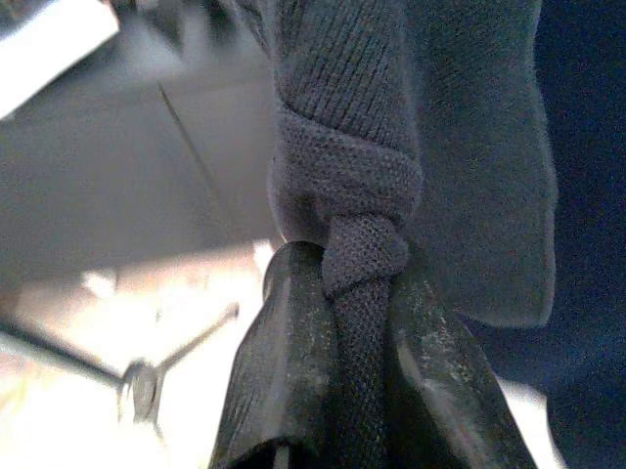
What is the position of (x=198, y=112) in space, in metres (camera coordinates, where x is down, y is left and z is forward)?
(-0.123, 0.122, 0.400)

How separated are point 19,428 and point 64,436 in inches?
4.06

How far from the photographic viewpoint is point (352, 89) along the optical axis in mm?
64

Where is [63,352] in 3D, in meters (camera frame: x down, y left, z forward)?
(0.113, 0.245, 0.378)

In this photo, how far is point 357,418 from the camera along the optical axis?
0.060m

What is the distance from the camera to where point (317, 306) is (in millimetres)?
64

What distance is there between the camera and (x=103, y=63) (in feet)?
1.240

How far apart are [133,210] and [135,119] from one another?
0.171m

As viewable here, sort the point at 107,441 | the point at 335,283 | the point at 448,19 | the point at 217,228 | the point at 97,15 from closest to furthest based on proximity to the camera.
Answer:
the point at 335,283, the point at 448,19, the point at 97,15, the point at 217,228, the point at 107,441

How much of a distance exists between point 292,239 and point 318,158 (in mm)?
21

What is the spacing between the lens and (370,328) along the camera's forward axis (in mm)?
64

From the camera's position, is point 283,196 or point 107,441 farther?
point 107,441

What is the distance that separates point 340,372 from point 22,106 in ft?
1.480

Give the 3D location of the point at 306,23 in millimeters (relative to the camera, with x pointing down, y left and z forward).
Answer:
(-34, 2, 63)

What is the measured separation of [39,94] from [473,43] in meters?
0.422

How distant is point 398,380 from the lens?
0.057 m

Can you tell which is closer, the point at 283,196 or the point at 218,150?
the point at 283,196

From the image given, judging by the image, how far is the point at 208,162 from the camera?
46.7 centimetres

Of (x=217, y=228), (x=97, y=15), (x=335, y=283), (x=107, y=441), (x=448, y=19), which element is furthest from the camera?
(x=107, y=441)

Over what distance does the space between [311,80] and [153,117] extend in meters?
0.387

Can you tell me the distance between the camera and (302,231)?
0.078 metres

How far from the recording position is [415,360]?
0.184 feet

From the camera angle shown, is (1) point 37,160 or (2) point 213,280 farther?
(2) point 213,280
